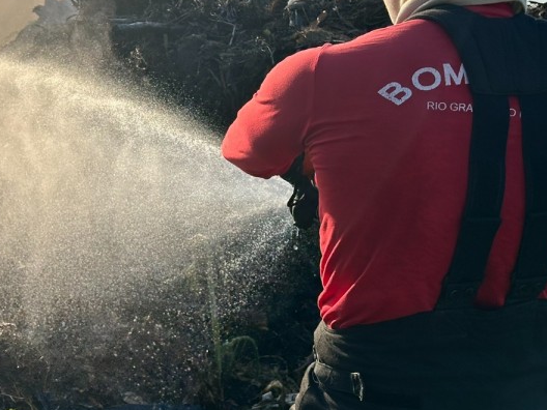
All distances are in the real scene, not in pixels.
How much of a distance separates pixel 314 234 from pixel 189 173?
125cm

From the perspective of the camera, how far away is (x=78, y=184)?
5882mm

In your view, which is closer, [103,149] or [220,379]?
[220,379]

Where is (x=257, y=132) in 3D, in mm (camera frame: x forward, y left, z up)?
(1880, 44, 196)

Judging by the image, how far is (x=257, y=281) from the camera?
4.70 meters

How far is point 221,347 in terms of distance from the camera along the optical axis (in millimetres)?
4003

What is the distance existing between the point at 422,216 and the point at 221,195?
143 inches

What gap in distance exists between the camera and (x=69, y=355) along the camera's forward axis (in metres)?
3.91

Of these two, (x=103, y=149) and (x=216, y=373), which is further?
(x=103, y=149)

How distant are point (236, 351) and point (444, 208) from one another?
2.73 m

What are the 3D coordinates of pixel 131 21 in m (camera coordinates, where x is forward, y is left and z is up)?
(7.46, 1.55, 2.00)

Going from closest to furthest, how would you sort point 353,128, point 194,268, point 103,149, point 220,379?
point 353,128 → point 220,379 → point 194,268 → point 103,149

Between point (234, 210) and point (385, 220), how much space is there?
11.4 feet

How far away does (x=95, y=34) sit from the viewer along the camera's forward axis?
7411 mm

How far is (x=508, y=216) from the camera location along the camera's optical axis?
5.60 ft

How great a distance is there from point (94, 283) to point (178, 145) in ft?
5.84

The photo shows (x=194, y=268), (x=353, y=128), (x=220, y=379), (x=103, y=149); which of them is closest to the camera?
(x=353, y=128)

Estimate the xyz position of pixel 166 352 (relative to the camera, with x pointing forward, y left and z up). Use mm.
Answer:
(4027, 614, -839)

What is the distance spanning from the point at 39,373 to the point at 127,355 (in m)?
0.49

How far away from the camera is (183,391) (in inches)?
151

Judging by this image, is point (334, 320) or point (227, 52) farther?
point (227, 52)

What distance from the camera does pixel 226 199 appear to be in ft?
17.1

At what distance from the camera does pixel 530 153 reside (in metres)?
1.69
